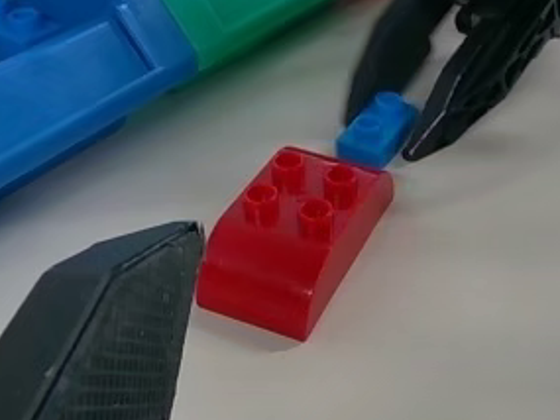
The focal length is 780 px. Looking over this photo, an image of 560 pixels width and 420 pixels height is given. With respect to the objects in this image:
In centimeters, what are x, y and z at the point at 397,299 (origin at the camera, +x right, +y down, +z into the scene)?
(3.2, 2.4, 20.6)

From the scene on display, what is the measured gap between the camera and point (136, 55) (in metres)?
0.239

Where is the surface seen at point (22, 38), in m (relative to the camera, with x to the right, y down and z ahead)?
(-0.079, -0.054, 0.257)

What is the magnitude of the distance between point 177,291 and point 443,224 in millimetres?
145

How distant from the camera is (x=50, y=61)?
0.225 metres

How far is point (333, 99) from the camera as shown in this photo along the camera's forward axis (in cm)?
28.1

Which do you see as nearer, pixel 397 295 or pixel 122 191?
pixel 397 295

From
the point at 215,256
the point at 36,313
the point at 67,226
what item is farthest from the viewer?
the point at 67,226

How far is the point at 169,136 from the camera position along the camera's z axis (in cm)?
27.1

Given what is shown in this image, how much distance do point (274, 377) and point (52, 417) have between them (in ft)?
0.421

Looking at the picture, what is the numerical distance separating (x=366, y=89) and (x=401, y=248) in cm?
7.1

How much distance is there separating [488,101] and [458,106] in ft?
0.057

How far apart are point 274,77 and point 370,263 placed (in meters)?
0.104

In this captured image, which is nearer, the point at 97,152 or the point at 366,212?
the point at 366,212

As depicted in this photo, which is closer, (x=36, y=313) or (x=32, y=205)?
(x=36, y=313)

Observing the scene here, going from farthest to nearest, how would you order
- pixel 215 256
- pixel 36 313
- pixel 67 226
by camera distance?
pixel 67 226 > pixel 215 256 > pixel 36 313

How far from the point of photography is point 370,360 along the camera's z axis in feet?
0.629

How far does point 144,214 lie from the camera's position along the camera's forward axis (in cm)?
24.0

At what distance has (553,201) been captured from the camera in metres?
0.232

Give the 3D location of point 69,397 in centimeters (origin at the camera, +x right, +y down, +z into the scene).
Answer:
(-1.7, 1.6, 6.8)

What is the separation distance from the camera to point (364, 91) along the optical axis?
0.267m

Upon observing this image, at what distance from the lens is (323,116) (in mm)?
272

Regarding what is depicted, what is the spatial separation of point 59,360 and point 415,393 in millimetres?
129
